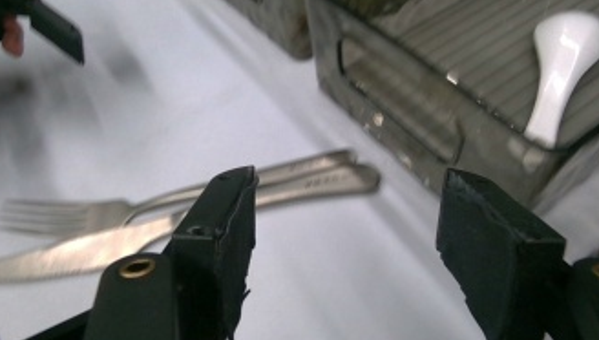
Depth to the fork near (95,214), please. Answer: 0.229 m
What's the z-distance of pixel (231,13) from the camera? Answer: 0.329 m
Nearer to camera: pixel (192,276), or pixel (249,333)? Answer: Pixel (192,276)
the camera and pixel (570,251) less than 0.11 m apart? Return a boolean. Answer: False
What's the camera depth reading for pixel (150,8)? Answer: 0.353 m
